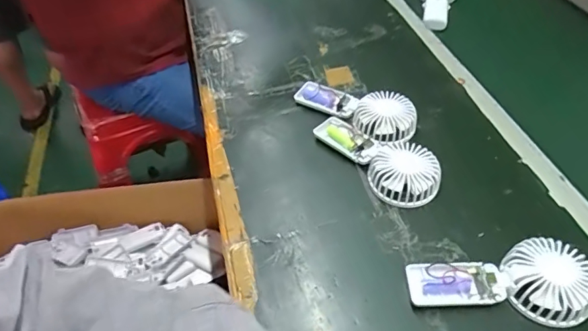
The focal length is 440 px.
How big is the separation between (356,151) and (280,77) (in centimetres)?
22.1

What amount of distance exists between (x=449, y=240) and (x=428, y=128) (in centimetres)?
19.1

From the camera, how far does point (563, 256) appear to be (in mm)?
455

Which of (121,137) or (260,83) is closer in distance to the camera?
(260,83)

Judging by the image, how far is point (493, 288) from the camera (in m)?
0.448

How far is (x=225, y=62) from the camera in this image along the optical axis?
77.9cm

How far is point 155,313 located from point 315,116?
410mm

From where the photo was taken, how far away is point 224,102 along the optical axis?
0.708 m

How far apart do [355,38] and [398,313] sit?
1.706 feet

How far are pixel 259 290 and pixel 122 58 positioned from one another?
66.5 cm

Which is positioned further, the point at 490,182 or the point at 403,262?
the point at 490,182

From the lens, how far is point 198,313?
326mm

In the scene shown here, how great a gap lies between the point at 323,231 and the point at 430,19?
53.6 cm

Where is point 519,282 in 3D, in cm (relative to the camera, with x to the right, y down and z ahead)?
(22.6, 11.7, 44.3)

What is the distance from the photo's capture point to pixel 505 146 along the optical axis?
0.605m

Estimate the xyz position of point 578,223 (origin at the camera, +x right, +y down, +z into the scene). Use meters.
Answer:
(0.334, 0.068, 0.521)

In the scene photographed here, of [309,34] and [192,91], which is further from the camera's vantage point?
[192,91]

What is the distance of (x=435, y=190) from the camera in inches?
21.64

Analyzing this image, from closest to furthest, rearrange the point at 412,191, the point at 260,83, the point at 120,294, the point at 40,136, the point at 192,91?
the point at 120,294 < the point at 412,191 < the point at 260,83 < the point at 192,91 < the point at 40,136

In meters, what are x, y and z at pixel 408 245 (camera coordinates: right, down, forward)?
(0.132, 0.092, 0.509)

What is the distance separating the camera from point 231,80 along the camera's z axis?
743mm

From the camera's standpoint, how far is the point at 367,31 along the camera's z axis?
81.8 cm

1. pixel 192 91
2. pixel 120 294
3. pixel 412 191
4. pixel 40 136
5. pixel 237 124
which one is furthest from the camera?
pixel 40 136
